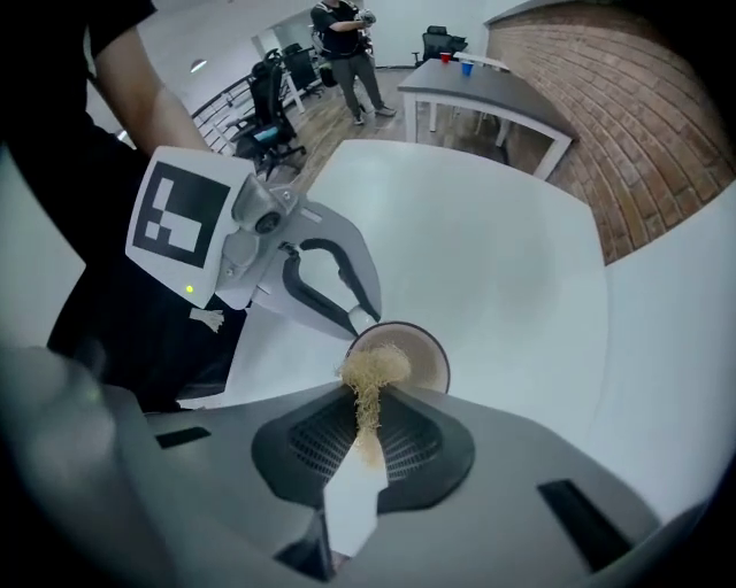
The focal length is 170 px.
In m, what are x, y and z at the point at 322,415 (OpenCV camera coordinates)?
(-0.022, 0.058, 0.071)

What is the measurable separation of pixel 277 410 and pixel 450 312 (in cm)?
21.2

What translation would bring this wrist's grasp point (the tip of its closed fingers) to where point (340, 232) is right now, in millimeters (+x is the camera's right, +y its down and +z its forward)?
(-16, -103, 29)

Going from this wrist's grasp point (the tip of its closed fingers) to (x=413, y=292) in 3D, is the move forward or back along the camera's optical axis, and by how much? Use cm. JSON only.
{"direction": "forward", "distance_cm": 12.2}

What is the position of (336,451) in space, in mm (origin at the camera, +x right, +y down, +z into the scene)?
(-20, 94, 81)

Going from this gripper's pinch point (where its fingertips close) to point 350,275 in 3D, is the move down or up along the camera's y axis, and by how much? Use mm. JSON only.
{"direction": "up", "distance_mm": 70}

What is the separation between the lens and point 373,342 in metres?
0.134

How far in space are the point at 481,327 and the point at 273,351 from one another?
29.9cm

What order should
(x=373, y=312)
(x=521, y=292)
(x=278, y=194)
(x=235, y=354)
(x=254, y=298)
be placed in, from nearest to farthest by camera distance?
(x=278, y=194), (x=254, y=298), (x=373, y=312), (x=521, y=292), (x=235, y=354)

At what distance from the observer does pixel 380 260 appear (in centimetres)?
24.7

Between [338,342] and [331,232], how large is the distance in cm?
14.9

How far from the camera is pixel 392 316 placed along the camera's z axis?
0.226 metres

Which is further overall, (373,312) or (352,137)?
(352,137)

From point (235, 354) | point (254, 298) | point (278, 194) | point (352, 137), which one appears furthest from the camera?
point (352, 137)

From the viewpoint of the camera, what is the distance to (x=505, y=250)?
0.217 m

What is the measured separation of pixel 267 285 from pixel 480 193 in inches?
13.35

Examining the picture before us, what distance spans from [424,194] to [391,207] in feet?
0.204

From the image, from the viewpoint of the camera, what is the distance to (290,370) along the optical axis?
22.7 centimetres

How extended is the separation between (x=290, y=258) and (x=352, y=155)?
1.073 ft

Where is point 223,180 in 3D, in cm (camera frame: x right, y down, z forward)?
(-8.2, -6.4, 7.0)

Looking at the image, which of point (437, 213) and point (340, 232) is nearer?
point (340, 232)

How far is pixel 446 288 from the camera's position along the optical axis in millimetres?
222

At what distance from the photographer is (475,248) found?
22.6 cm

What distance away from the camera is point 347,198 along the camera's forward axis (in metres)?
0.283

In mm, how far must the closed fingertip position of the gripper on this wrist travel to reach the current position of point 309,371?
149

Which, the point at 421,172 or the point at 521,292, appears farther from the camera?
the point at 421,172

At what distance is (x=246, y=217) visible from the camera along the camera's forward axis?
0.084 meters
